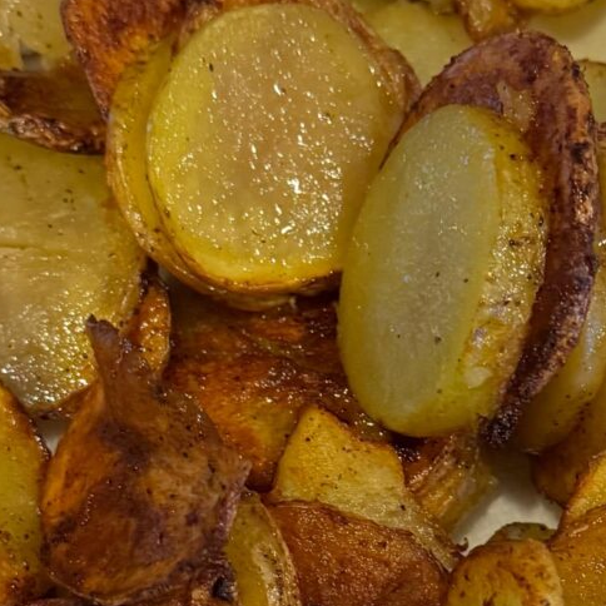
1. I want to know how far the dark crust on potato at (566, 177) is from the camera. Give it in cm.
25.1 cm
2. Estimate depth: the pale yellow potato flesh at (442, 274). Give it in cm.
25.7 cm
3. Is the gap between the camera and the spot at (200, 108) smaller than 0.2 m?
no
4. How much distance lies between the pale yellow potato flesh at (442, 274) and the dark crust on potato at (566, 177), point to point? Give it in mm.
22 mm
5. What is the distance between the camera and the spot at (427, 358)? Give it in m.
0.259 m
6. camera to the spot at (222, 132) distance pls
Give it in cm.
27.4 cm
